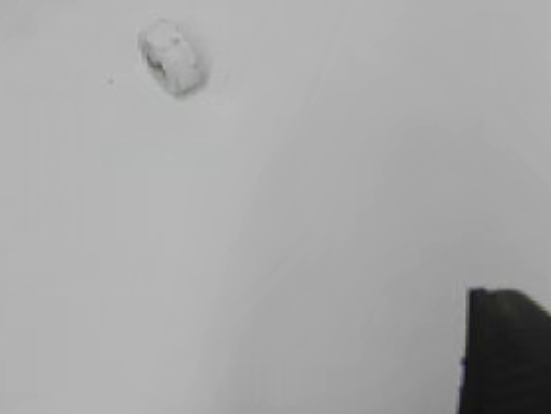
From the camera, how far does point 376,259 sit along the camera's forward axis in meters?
0.35

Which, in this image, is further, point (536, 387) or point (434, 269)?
point (434, 269)

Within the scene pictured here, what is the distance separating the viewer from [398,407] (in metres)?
0.32

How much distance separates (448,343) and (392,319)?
0.02 metres

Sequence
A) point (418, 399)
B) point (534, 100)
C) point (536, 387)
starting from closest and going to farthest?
point (536, 387), point (418, 399), point (534, 100)

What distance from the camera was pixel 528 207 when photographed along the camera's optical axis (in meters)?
0.36

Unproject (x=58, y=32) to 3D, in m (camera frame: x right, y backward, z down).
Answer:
(-0.087, -0.387, -0.070)

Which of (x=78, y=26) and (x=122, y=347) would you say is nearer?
(x=122, y=347)

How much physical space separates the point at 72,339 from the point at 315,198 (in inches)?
3.93

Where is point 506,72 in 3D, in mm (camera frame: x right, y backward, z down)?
(90, -384, -53)

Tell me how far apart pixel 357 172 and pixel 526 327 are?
0.26m

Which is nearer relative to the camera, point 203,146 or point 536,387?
point 536,387

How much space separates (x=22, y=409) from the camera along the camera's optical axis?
0.32 meters

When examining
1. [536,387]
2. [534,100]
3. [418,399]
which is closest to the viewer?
[536,387]

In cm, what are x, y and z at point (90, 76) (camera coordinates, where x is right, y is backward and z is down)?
(-7.3, -37.8, -5.1)

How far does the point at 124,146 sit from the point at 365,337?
0.375 feet

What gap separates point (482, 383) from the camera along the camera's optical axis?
0.11 m

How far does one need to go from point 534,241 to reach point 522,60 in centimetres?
7.8

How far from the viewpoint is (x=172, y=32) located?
354 mm

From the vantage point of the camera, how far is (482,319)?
0.11 meters

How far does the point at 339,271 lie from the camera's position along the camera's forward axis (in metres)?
0.34

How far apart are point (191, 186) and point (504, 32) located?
141mm

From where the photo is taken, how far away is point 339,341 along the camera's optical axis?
33.3 cm
